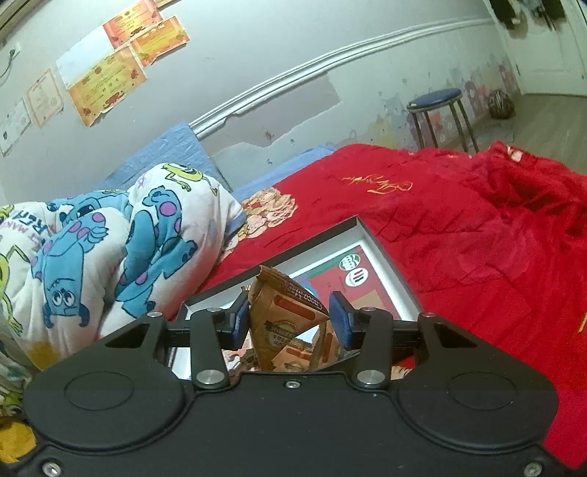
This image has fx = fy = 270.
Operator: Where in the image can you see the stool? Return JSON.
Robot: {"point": [434, 98]}
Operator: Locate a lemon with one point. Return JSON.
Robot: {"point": null}
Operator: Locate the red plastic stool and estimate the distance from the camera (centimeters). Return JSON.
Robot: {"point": null, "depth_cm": null}
